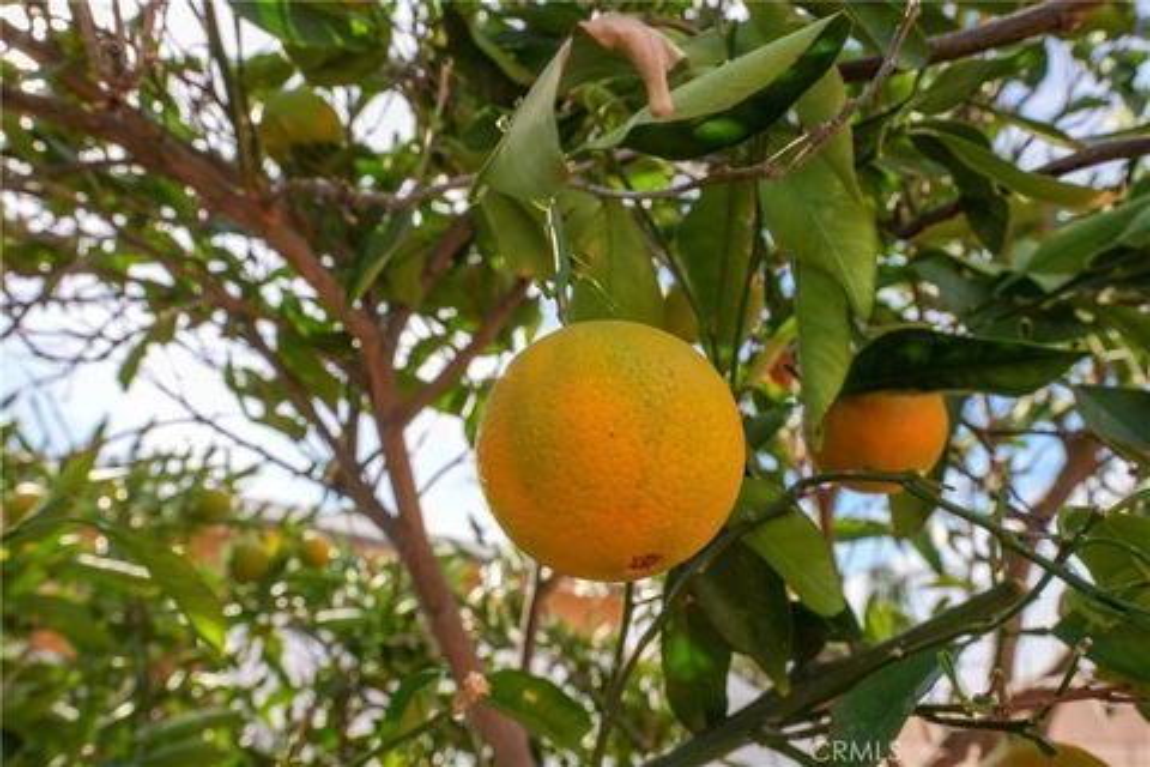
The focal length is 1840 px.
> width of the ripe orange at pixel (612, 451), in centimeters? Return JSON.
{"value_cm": 7.6}
